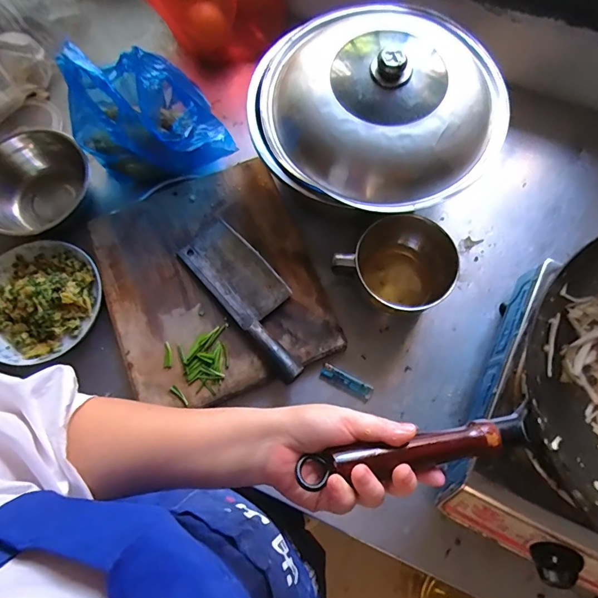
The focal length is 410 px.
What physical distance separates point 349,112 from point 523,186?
357 mm

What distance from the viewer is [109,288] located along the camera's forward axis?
0.634 m

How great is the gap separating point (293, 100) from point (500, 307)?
434mm

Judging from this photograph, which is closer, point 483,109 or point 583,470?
point 583,470

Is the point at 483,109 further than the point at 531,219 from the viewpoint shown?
No

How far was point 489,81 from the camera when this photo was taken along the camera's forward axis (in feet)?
1.903

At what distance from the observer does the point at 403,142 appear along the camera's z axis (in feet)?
1.721

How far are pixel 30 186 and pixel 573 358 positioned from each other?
86.0 centimetres

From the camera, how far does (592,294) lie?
468mm

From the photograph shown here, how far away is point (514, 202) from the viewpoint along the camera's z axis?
0.694 meters

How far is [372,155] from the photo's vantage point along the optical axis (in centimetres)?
53.8

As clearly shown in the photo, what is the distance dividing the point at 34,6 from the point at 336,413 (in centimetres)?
88.7

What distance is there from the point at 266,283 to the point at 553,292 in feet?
1.204

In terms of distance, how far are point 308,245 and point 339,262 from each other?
0.085 metres

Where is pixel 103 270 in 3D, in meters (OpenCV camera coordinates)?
(-0.306, -0.045, 0.644)

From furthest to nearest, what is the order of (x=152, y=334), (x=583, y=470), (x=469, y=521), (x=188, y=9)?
(x=188, y=9)
(x=152, y=334)
(x=469, y=521)
(x=583, y=470)

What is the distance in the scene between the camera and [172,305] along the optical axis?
0.626 m

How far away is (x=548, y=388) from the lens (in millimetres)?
445

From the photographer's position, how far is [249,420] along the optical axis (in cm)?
34.1

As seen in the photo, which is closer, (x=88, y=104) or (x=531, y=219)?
(x=88, y=104)

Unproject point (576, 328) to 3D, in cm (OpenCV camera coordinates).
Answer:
(32.0, 3.4, 47.6)

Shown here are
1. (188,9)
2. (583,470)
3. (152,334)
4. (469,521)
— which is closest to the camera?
(583,470)

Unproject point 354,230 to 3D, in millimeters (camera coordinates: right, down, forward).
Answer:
(86, -106, 634)
